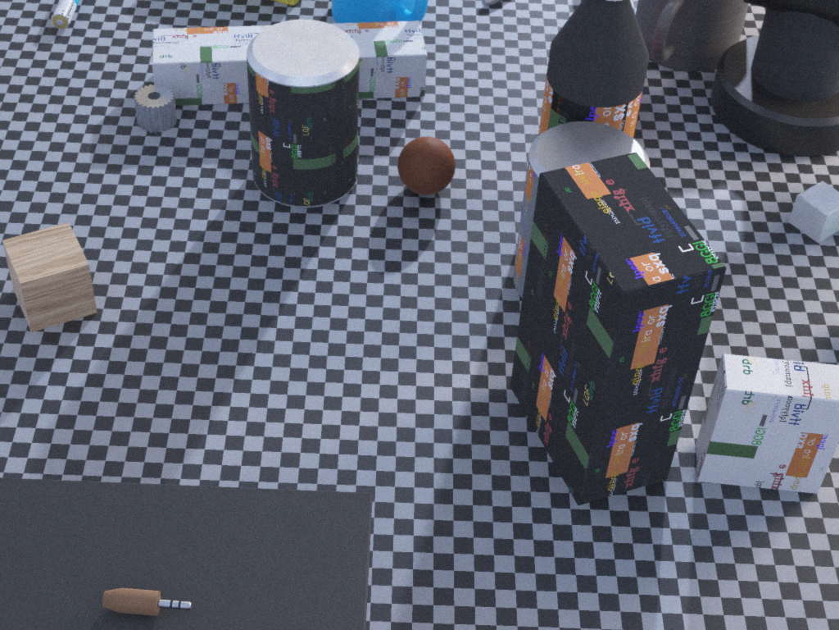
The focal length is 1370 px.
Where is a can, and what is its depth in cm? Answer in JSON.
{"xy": [303, 112], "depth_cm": 88.8}
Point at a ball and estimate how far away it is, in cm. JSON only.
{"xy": [426, 165], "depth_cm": 93.8}
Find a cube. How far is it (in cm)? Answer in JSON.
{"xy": [817, 212], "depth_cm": 93.6}
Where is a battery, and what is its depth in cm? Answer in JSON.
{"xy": [64, 13], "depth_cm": 108.2}
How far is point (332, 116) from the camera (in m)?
0.898
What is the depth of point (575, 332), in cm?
72.5
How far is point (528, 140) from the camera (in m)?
1.016
